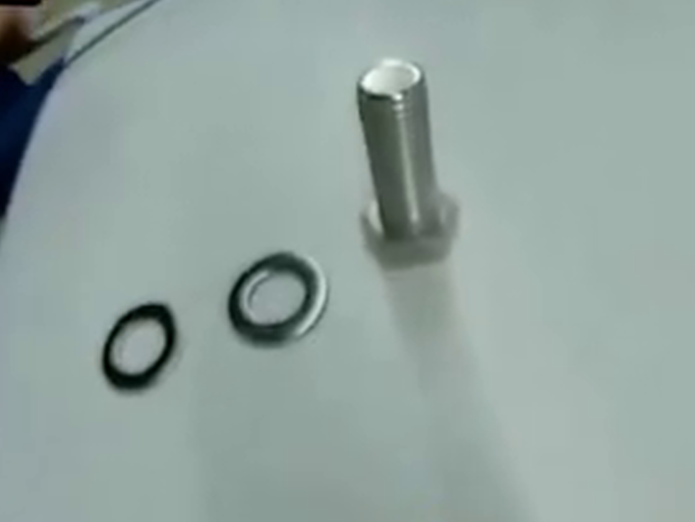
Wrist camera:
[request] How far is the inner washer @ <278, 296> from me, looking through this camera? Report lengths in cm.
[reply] Roughly 18.7 cm.
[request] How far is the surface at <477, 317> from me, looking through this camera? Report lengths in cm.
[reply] Roughly 16.6 cm.
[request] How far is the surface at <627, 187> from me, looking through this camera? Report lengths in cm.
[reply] Roughly 18.6 cm.
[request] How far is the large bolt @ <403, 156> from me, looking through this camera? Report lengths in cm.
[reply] Roughly 15.2 cm.
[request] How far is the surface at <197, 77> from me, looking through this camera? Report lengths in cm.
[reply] Roughly 29.5 cm.
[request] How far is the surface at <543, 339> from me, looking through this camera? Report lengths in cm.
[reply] Roughly 15.6 cm.
